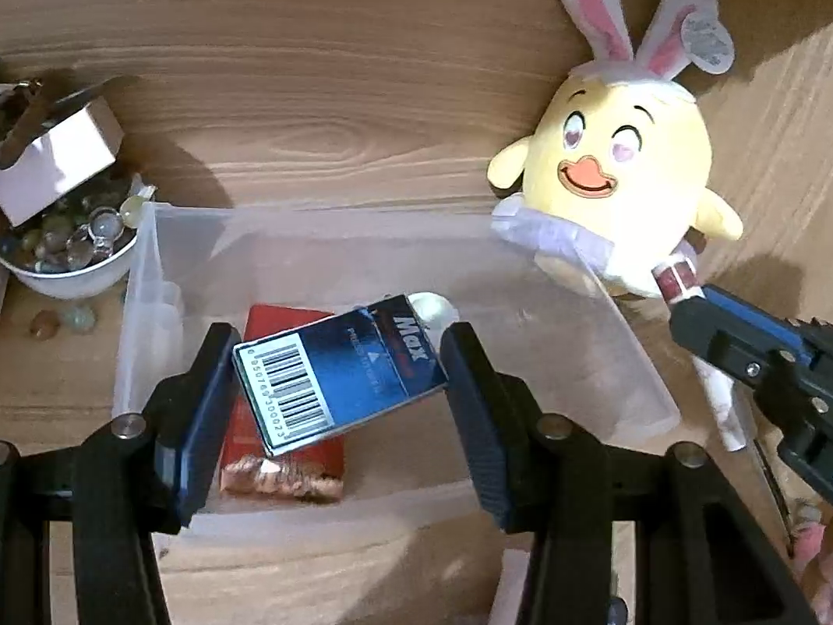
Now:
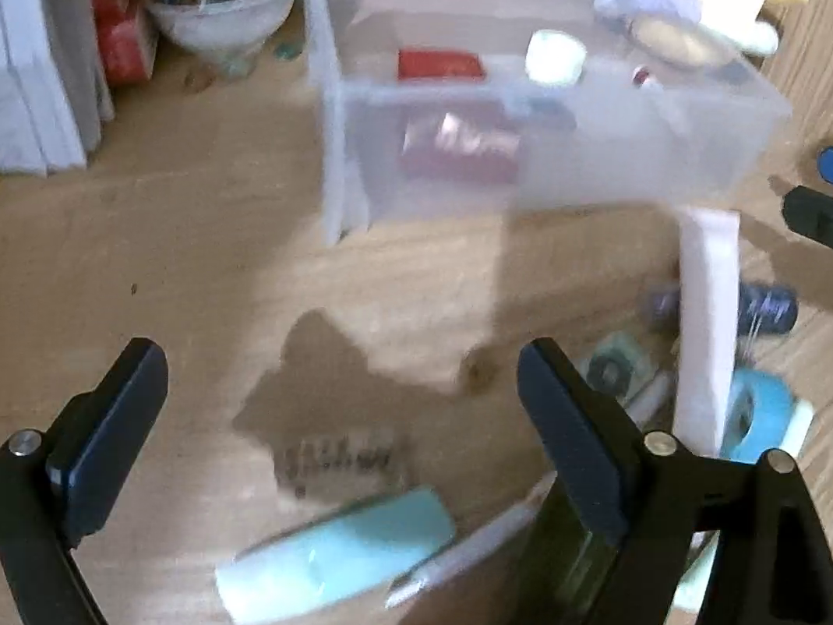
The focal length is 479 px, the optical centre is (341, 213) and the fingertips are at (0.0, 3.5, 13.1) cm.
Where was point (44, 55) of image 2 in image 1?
out of view
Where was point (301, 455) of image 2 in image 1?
out of view
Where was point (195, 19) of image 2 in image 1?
[32, 277]
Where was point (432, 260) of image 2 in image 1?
[243, 587]
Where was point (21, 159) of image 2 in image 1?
out of view
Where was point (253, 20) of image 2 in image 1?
[89, 283]
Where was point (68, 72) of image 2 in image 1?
out of view
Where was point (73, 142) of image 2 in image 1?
out of view
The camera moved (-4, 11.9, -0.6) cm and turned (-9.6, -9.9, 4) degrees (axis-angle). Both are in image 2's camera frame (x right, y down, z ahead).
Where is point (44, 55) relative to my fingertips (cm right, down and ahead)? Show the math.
Match in image 1: out of view, so can't triangulate
Depth by eye ≈ 18.2 cm
Right of the camera ≈ -13.8 cm
Down from the camera ≈ -7.3 cm
Offset = (right, down, depth) − fingertips = (-13.8, -7.3, 18.2) − (0.0, 3.5, 13.1) = (-13.8, -10.8, 5.1) cm
If I closed now, would that point be between the fingertips? no
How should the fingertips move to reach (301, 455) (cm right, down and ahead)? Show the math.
Match in image 1: out of view, so can't triangulate
Depth by eye ≈ 14.5 cm
Right of the camera ≈ -1.4 cm
Down from the camera ≈ 8.1 cm
Offset = (right, down, depth) − fingertips = (-1.4, 8.1, 14.5) − (0.0, 3.5, 13.1) = (-1.4, 4.6, 1.4) cm
If I closed now, would that point be between the fingertips? no
